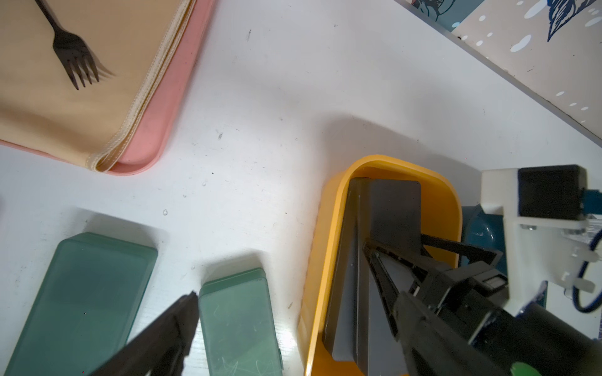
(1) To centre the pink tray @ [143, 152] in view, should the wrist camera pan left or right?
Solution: left
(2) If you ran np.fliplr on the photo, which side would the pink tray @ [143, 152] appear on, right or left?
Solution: right
